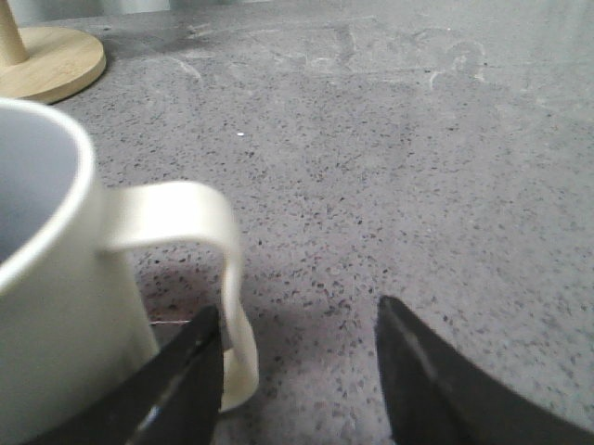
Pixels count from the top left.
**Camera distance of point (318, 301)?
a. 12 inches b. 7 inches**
b.

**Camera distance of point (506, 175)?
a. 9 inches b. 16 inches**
a.

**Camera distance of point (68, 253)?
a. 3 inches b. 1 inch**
a.

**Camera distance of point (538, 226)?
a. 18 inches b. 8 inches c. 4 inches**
b.

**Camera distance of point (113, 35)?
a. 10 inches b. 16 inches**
b.

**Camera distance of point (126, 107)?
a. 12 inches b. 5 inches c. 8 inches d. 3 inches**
a.

